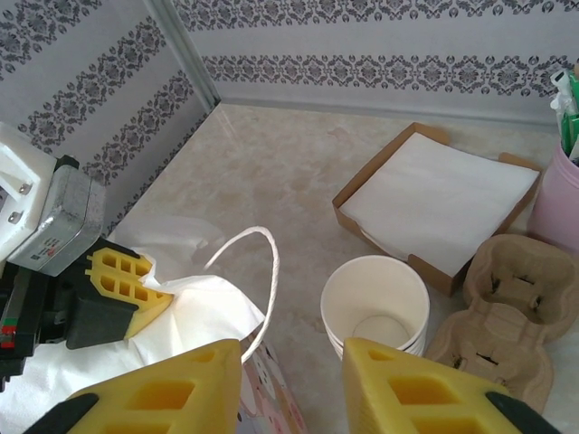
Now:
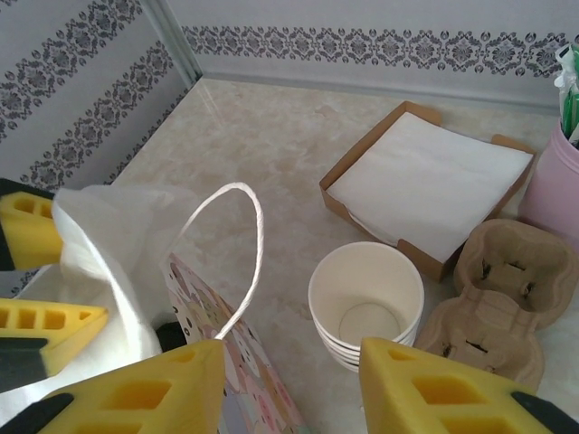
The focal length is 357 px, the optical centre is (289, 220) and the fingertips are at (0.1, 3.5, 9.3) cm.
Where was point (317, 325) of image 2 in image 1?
[330, 336]
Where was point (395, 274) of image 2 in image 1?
[403, 286]
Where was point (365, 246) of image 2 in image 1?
[373, 259]
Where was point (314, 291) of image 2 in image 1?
[326, 304]
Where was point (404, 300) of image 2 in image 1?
[412, 312]
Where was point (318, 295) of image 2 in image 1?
[330, 307]
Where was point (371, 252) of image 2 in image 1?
[379, 265]
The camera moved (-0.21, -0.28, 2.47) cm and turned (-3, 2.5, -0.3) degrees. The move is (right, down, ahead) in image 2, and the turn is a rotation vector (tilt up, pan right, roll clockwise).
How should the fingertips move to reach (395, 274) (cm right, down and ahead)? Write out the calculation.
Same point in image 1: (403, 286)
Lens distortion: small
Corrected for the turn = (403, 286) rotated by (3, -2.5, 0.3) degrees = (385, 267)
Parallax in x = 385 - 395 = -10 px
Pixels from centre = 385 - 289 = 96 px
Depth = (focal length * move right - pixels from centre * move ahead) / parallax = (357 * (-0.21) - 96 * 2.47) / (-10) = (-74.97 - 237.12) / (-10) = -312.09 / (-10) = 31.2 cm
Right of the camera = (x - centre x) * depth / focal length = (395 - 289) * 31.2 / 357 = 9.3 cm
Down from the camera = (y - centre y) * depth / focal length = (274 - 220) * 31.2 / 357 = 4.7 cm
From the fingertips = (right, down, depth) - fingertips = (9.3, 4.7, 31.2) - (0.1, 3.5, 9.3) = (9.2, 1.2, 21.9) cm
Between the fingers? no
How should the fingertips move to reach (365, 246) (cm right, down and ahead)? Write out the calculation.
Same point in image 1: (373, 259)
Lens distortion: small
Corrected for the turn = (373, 259) rotated by (3, -2.5, 0.3) degrees = (356, 240)
Parallax in x = 356 - 365 = -9 px, too small to triangulate
Depth ~ 29.6 cm
Right of the camera = (x - centre x) * depth / focal length = (365 - 289) * 29.6 / 357 = 6.3 cm
Down from the camera = (y - centre y) * depth / focal length = (246 - 220) * 29.6 / 357 = 2.2 cm
From the fingertips = (right, down, depth) - fingertips = (6.3, 2.2, 29.6) - (0.1, 3.5, 9.3) = (6.2, -1.3, 20.3) cm
Between the fingers? no
